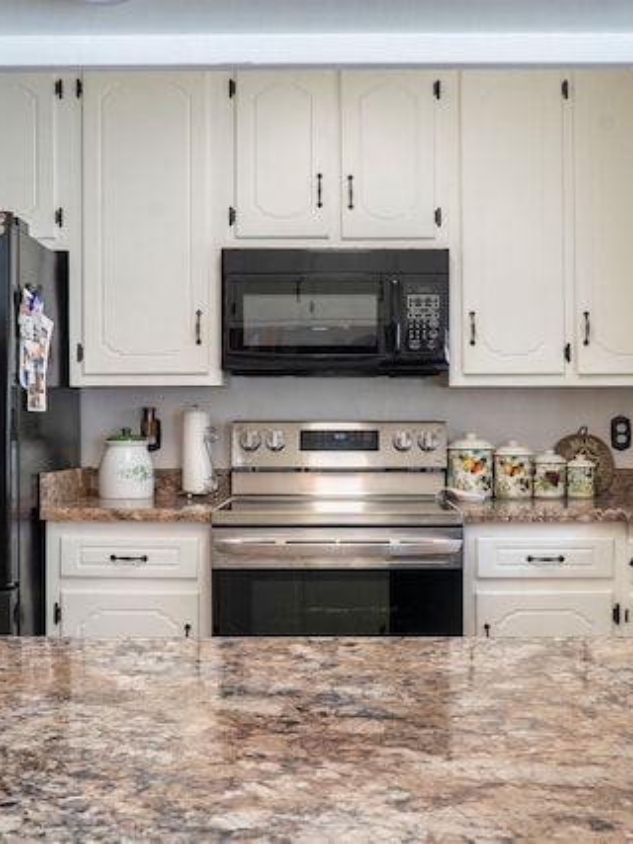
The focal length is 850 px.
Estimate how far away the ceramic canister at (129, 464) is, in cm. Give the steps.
Edge pixels: (126, 428), (126, 501)
Physical size ≈ 24.9 cm
Size in the image = 501 − 428 = 73 px
Distance = focal length × physical size / size in the image = 850 × 24.9 / 73 = 289.9 cm
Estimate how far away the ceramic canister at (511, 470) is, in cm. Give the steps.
Edge pixels: (513, 440), (513, 500)
Physical size ≈ 21.0 cm
Size in the image = 500 − 440 = 60 px
Distance = focal length × physical size / size in the image = 850 × 21.0 / 60 = 297.5 cm
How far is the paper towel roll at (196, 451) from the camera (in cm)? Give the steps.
Edge pixels: (198, 407), (197, 495)
Physical size ≈ 31.1 cm
Size in the image = √((198 − 197)² + (495 − 407)²) = 88 px
Distance = focal length × physical size / size in the image = 850 × 31.1 / 88 = 300.4 cm
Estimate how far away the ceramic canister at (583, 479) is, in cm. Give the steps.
Edge pixels: (581, 453), (581, 499)
Physical size ≈ 16.3 cm
Size in the image = 499 − 453 = 46 px
Distance = focal length × physical size / size in the image = 850 × 16.3 / 46 = 301.2 cm
